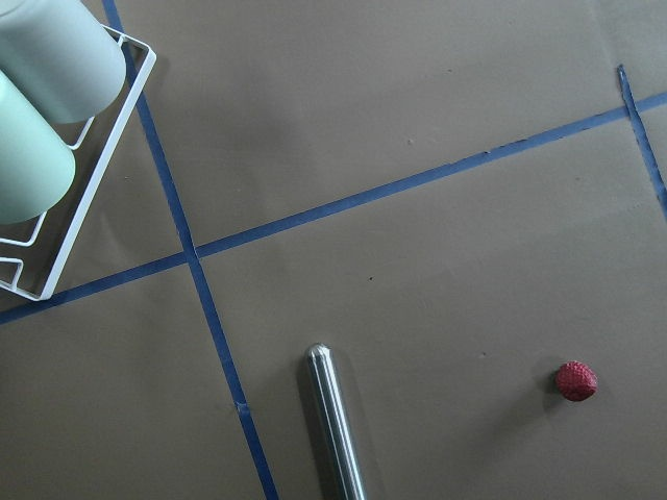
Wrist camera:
Q1. From the camera's point of view, how much farther is the spot at (337, 126) than the spot at (66, 84) in inches? Digits only.
A1. 4.7

Q2. How far from the camera would you say the spot at (260, 457) is in inches? Digits only.
A2. 15.7

Q3. What depth would a depth sensor at the camera report for the spot at (120, 145) in inches? Digits only.
A3. 15.9

Q4. From this vantage point, how far off is the spot at (425, 83) in inches? Digits only.
A4. 16.4

Q5. Find the distance between the spot at (300, 241) and the camera. Use inches. Digits only.
A5. 16.0

Q6. How far does the spot at (554, 416) lie from the point of view of this shot in inches? Digits only.
A6. 16.1

Q7. Estimate the distance that separates the spot at (120, 145) and the spot at (425, 83). Use inches. Digits only.
A7. 10.3

